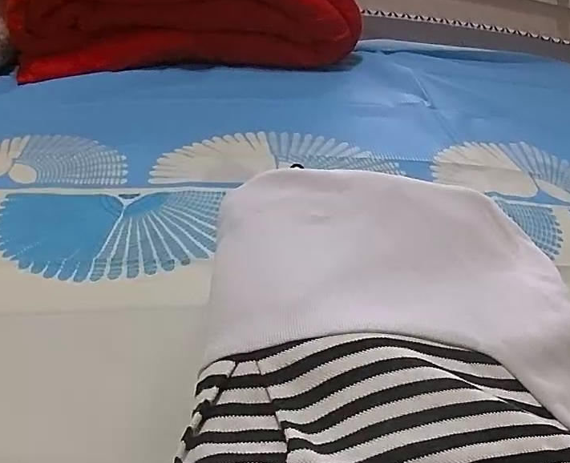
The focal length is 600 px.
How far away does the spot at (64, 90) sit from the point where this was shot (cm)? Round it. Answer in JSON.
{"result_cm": 85}

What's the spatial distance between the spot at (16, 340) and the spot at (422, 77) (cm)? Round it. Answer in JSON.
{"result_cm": 77}

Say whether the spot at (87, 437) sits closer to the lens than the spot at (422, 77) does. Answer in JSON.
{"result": true}

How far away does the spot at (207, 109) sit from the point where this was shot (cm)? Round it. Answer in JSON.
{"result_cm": 78}

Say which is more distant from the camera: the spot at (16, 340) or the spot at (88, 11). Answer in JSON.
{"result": "spot at (88, 11)"}

